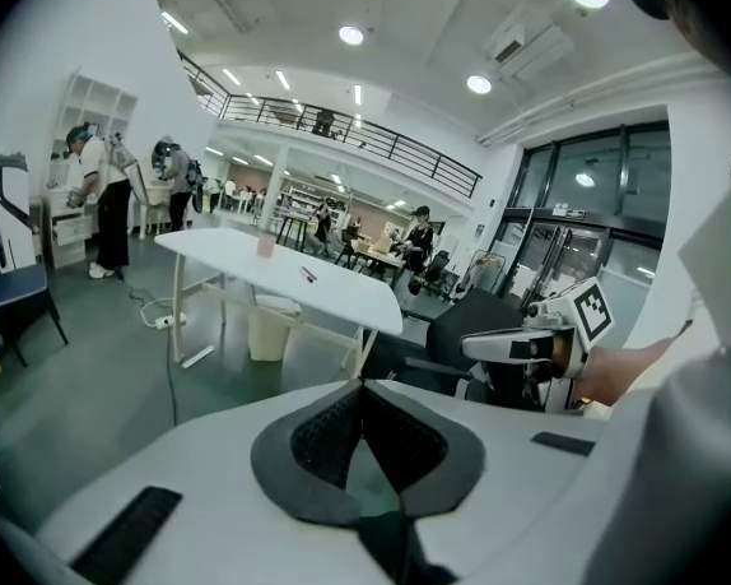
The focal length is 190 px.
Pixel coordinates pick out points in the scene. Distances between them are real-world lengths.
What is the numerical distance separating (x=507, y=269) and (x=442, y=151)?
369.4cm

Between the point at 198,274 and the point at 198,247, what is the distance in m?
1.687

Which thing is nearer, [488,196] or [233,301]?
[233,301]

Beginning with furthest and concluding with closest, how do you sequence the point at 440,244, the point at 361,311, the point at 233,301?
the point at 440,244 > the point at 233,301 > the point at 361,311

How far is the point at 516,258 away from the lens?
10.813 feet

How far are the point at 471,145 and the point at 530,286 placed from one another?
14.474 ft

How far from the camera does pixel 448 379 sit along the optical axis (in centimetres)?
87.8

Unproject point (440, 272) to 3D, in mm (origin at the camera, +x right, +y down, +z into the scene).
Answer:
(1966, -531, 4889)

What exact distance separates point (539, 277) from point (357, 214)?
5997mm

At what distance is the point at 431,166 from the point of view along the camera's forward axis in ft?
15.038

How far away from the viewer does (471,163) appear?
4.523 meters

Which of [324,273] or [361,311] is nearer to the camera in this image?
[361,311]

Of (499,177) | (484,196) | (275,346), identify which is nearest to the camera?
(275,346)

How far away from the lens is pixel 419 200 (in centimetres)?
561.4

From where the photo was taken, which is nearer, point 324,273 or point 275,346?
point 324,273

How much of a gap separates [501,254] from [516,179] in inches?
79.27

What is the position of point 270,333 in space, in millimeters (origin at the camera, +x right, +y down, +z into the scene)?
(-590, 258, 1118)

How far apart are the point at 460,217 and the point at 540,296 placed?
3.563m

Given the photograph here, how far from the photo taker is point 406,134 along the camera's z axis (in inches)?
169.25

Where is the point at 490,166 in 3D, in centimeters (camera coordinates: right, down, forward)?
(352.3, -348.5, 423.0)

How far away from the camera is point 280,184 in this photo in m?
4.530

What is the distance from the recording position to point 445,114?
3974 millimetres

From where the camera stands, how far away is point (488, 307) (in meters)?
0.947
